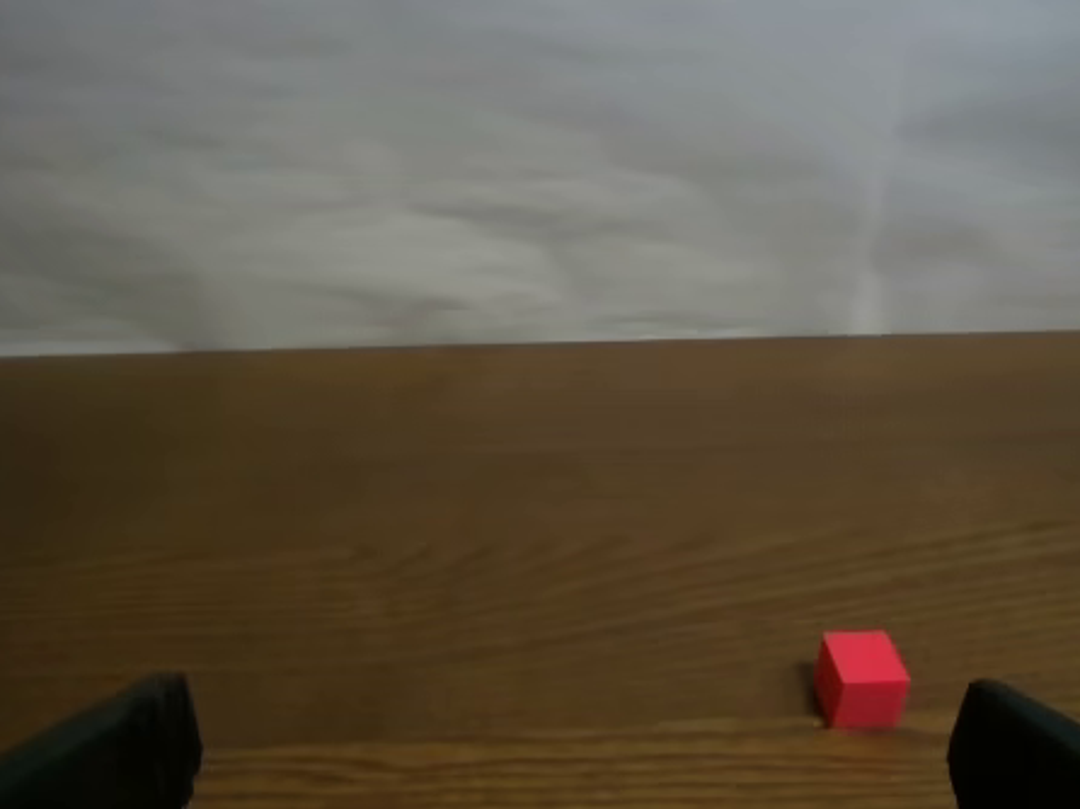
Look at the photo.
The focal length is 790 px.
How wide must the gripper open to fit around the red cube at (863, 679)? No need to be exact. Roughly 3 cm
